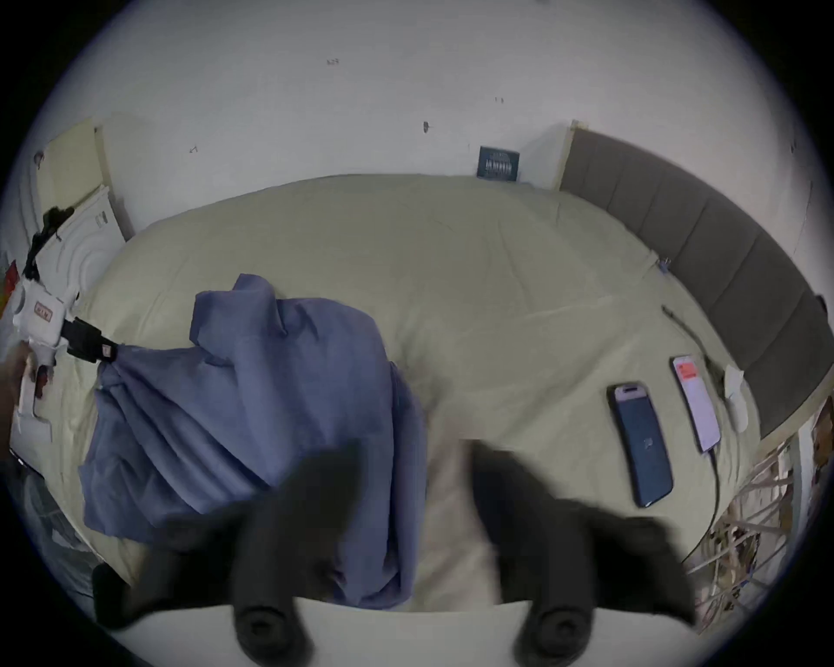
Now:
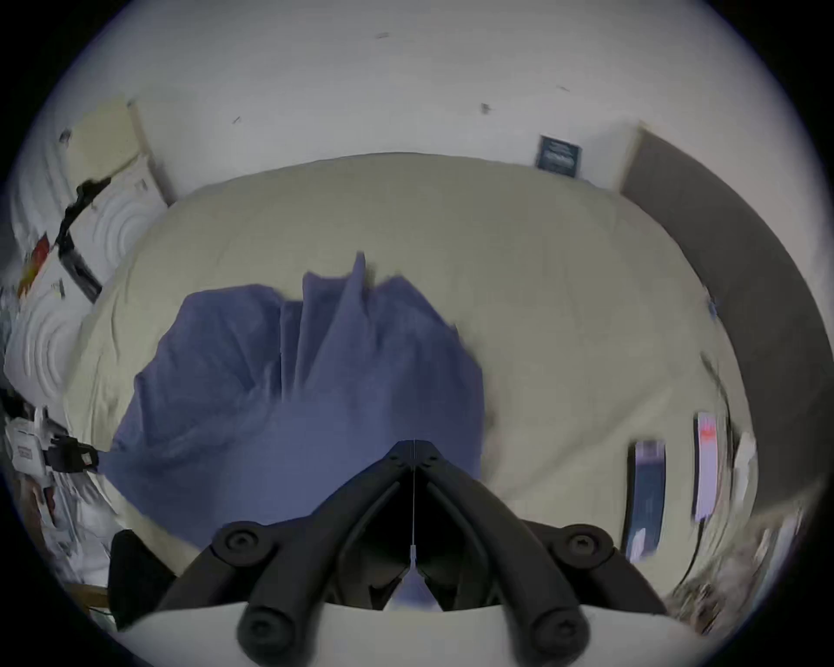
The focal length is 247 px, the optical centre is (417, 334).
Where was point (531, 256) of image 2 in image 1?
[472, 242]
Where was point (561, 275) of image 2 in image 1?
[503, 254]
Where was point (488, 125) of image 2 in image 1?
[430, 142]
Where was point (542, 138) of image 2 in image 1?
[482, 149]
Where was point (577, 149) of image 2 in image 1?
[516, 155]
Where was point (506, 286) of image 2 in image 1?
[449, 267]
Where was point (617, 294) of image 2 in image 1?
[562, 265]
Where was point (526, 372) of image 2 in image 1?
[478, 336]
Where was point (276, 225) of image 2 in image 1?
[230, 242]
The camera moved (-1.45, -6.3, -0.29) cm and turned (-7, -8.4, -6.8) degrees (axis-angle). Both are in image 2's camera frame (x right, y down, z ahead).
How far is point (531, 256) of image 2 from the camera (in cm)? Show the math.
Same point in image 1: (472, 242)
Lens distortion: too large to triangulate
Depth ~ 36.7 cm
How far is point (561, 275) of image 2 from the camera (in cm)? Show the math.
Same point in image 1: (503, 254)
Lens distortion: too large to triangulate
Depth ~ 34.2 cm
